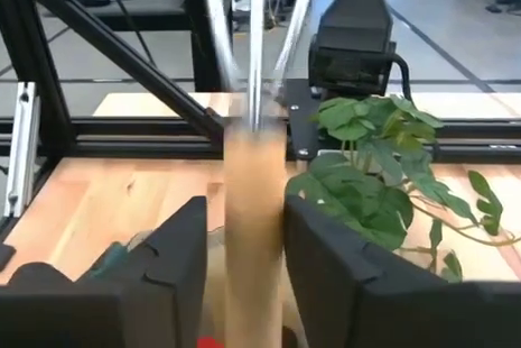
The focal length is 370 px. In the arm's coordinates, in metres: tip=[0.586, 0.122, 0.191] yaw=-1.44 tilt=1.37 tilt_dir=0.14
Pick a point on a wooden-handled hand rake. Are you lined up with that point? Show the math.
Wooden-handled hand rake: at (251, 157)
Where the gripper would land if it went straight down: (247, 210)
Offset right in the image ≈ 0.001 m
Offset up in the image ≈ -0.003 m
Image right, in the arm's axes = (cos(yaw), sin(yaw)) = (cos(-1.44), sin(-1.44)) = (0.130, -0.991)
Image up, in the arm's axes = (-sin(yaw), cos(yaw)) = (0.991, 0.130)
Move = offset right × image right + offset up × image up = 0.001 × (0.130, -0.991) + (-0.003) × (0.991, 0.130) = (-0.003, -0.001) m
New position = tip + move = (0.586, 0.122) + (-0.003, -0.001) = (0.583, 0.121) m
Length of the move = √((-0.003)² + (-0.001)²) = 0.003 m
Lined up (within 0.02 m)? 0.003 < 0.02, so yes
